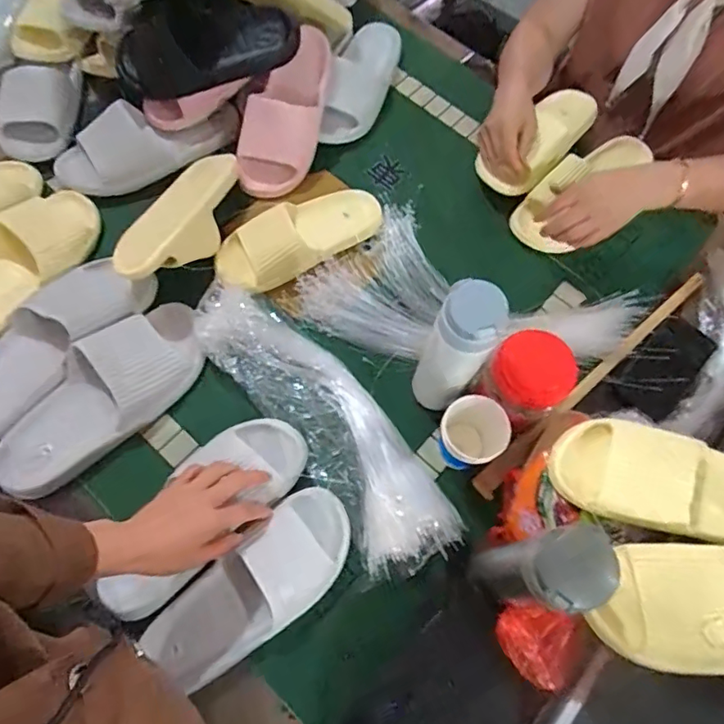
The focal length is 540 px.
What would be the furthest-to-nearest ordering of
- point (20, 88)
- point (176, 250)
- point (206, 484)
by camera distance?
1. point (20, 88)
2. point (176, 250)
3. point (206, 484)

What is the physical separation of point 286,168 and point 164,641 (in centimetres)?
64.4

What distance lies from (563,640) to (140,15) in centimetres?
93.9

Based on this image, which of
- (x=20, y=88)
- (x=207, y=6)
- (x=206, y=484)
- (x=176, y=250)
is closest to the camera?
(x=206, y=484)

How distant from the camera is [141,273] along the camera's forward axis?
25.72 inches

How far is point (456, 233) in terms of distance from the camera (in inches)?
33.11

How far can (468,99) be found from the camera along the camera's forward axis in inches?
41.56

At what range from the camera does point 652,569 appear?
0.505 meters

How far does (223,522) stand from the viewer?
529 millimetres

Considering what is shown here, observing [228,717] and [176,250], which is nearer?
[228,717]

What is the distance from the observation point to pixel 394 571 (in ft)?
1.942

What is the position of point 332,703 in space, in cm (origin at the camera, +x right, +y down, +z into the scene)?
(-3.0, 35.5, 55.9)

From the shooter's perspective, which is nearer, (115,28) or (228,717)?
(228,717)

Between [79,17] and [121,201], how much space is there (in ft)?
0.925

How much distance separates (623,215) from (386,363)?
1.203 feet

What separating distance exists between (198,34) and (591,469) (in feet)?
2.581

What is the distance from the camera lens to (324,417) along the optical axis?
2.200ft

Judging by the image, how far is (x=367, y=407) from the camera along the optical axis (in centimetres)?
67.3

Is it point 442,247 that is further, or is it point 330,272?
point 442,247

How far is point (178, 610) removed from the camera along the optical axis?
1.859 feet

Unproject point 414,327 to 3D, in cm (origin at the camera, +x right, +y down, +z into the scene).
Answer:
(7.1, -4.8, 73.7)

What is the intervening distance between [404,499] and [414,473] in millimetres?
42

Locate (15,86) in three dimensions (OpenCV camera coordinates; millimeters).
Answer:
(-542, -431, 841)
